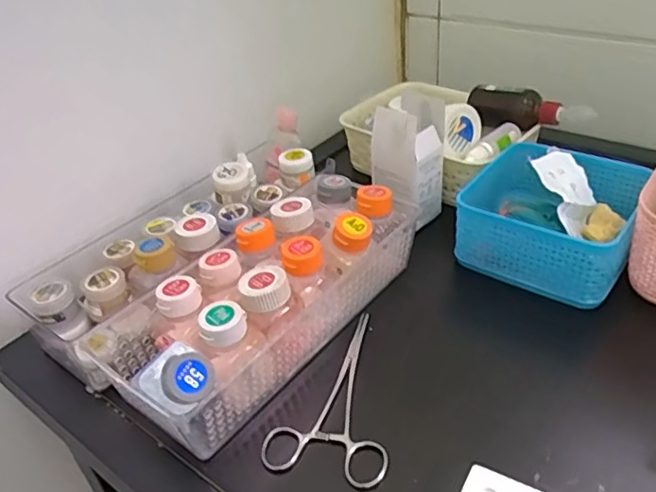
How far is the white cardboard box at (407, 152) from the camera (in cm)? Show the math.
Edge pixels: (420, 95), (416, 230)
Real size ≈ 12.9 cm
Apparent size = √((420 − 416)² + (230 − 95)²) = 135 px
Focal length ≈ 590 px
Depth = focal length × real size ÷ apparent size = 590 × 12.9 ÷ 135 = 56.4 cm
